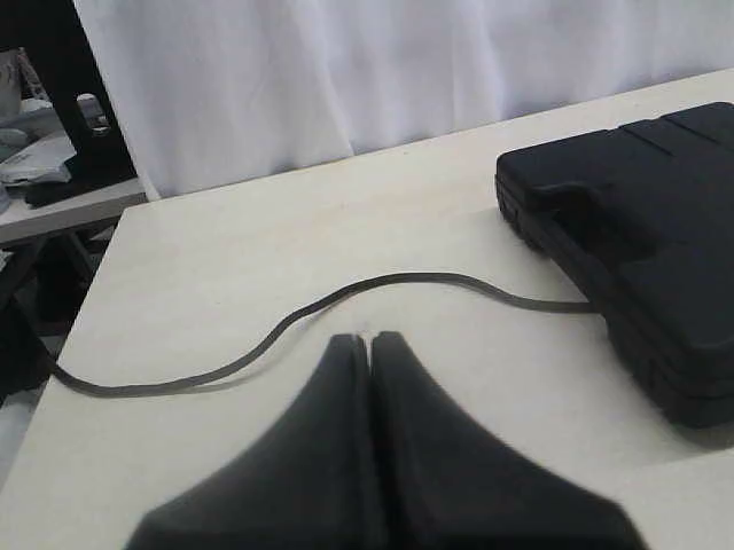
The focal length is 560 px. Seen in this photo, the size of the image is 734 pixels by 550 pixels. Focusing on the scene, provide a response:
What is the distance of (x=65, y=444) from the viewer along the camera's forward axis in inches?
14.61

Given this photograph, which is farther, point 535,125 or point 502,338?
point 535,125

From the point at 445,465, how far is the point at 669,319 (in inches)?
10.19

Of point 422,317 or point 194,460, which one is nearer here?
point 194,460

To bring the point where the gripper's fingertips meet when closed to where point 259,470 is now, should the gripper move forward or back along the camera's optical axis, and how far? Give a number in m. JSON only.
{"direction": "back", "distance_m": 0.052}

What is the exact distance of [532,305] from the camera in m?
0.40

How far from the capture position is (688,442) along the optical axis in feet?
0.97

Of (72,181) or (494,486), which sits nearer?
(494,486)

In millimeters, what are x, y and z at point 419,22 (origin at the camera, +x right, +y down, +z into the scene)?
(59, -246, 615)

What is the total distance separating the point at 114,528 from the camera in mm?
311

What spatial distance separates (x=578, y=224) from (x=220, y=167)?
16.49 inches

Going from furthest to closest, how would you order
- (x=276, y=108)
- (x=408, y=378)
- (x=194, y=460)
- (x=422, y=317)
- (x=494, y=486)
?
1. (x=276, y=108)
2. (x=422, y=317)
3. (x=194, y=460)
4. (x=408, y=378)
5. (x=494, y=486)

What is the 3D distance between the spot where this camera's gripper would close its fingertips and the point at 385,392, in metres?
0.03

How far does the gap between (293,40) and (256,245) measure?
22.7 centimetres

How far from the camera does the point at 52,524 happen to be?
32.0 cm

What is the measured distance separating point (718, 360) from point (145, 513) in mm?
305

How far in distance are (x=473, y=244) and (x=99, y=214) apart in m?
0.49

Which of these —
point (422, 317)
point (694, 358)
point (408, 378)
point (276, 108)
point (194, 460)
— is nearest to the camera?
point (408, 378)

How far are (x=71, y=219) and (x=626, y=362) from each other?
0.65m

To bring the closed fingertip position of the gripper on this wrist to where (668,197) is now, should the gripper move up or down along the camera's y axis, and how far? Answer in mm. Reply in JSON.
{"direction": "up", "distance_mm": 66}

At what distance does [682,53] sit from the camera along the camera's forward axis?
68.6cm

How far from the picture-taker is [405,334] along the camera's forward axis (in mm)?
400

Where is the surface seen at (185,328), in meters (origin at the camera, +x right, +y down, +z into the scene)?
(-0.144, 0.063, 0.453)

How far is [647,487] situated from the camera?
0.28 meters

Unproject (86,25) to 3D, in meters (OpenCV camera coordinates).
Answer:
(-0.275, -0.221, 0.563)

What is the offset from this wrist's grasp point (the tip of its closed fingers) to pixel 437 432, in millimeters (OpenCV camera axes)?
(8, -7, -44)

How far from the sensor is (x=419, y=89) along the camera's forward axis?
65.6cm
